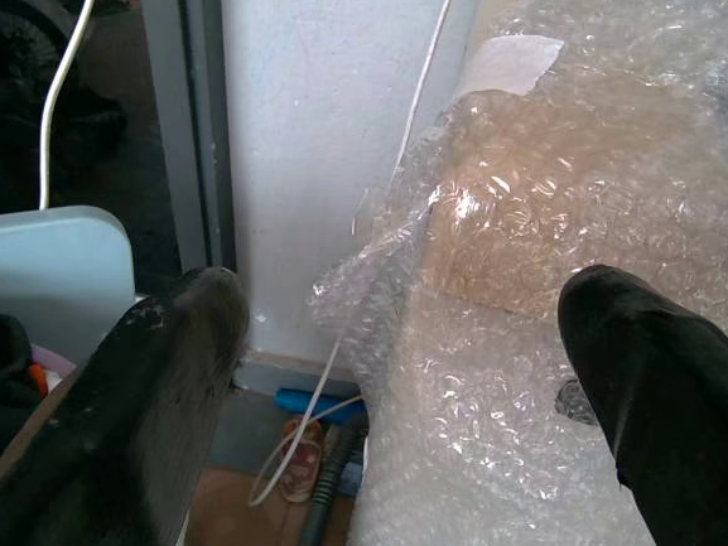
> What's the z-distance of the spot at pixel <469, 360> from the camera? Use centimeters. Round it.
20
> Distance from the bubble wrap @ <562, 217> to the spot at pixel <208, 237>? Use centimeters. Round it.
73
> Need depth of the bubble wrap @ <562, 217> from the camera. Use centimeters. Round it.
17
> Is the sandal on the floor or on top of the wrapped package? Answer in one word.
Floor
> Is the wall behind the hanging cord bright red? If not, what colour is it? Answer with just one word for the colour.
White
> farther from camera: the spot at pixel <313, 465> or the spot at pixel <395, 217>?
spot at pixel <313, 465>
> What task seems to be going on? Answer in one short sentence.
The gripper seems to be reaching toward a package covered in clear plastic, perhaps to handle it.
